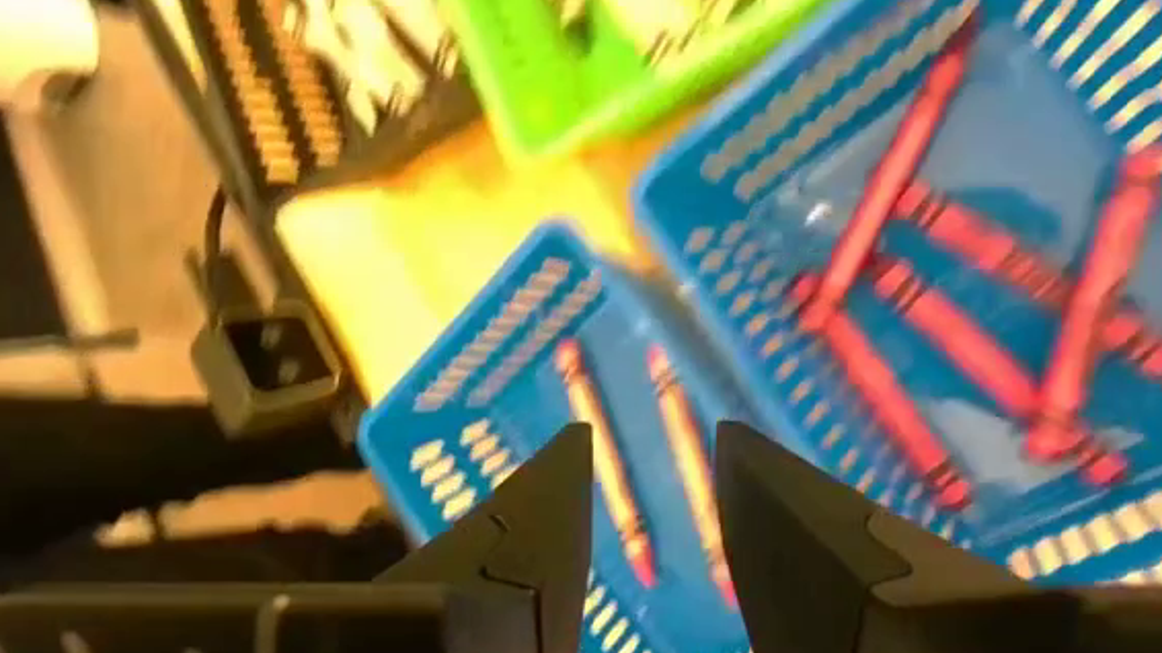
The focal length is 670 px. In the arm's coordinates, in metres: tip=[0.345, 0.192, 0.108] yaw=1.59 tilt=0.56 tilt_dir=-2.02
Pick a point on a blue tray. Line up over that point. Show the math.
Blue tray: pixel (1109, 72)
Going straight down, the gripper lands at: (760, 382)
Offset right in the image: about 0.067 m
Offset up in the image: about 0.072 m
Image right, in the arm's axes = (cos(yaw), sin(yaw)) = (cos(1.59), sin(1.59)) = (-0.019, 1.000)
Image up, in the arm's axes = (-sin(yaw), cos(yaw)) = (-1.000, -0.019)
Move = offset right * image right + offset up * image up = 0.067 * (-0.019, 1.000) + 0.072 * (-1.000, -0.019) = (-0.073, 0.066) m
Goal = tip + move = (0.345, 0.192) + (-0.073, 0.066) = (0.272, 0.258) m
Distance to move = sqrt((-0.073)^2 + 0.066^2) = 0.098 m
Lined up before moving (within 0.02 m)? 0.098 >= 0.02, so no
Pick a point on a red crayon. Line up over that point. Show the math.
Red crayon: pixel (1132, 204)
Going straight down, the gripper lands at: (760, 382)
Offset right in the image: about 0.075 m
Offset up in the image: about 0.043 m
Image right, in the arm's axes = (cos(yaw), sin(yaw)) = (cos(1.59), sin(1.59)) = (-0.019, 1.000)
Image up, in the arm's axes = (-sin(yaw), cos(yaw)) = (-1.000, -0.019)
Move = offset right * image right + offset up * image up = 0.075 * (-0.019, 1.000) + 0.043 * (-1.000, -0.019) = (-0.044, 0.074) m
Goal = tip + move = (0.345, 0.192) + (-0.044, 0.074) = (0.301, 0.266) m
Distance to move = sqrt((-0.044)^2 + 0.074^2) = 0.086 m
Lined up before moving (within 0.02 m)? 0.086 >= 0.02, so no
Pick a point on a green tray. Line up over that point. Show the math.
Green tray: pixel (571, 97)
Going straight down, the gripper lands at: (760, 382)
Offset right in the image: about -0.078 m
Offset up in the image: about 0.083 m
Image right, in the arm's axes = (cos(yaw), sin(yaw)) = (cos(1.59), sin(1.59)) = (-0.019, 1.000)
Image up, in the arm's axes = (-sin(yaw), cos(yaw)) = (-1.000, -0.019)
Move = offset right * image right + offset up * image up = -0.078 * (-0.019, 1.000) + 0.083 * (-1.000, -0.019) = (-0.082, -0.080) m
Goal = tip + move = (0.345, 0.192) + (-0.082, -0.080) = (0.263, 0.112) m
Distance to move = sqrt((-0.082)^2 + (-0.080)^2) = 0.115 m
Lined up before moving (within 0.02 m)? 0.115 >= 0.02, so no
